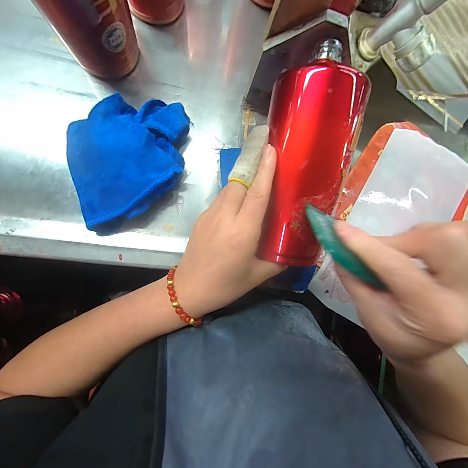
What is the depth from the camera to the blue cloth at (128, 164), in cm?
23.1
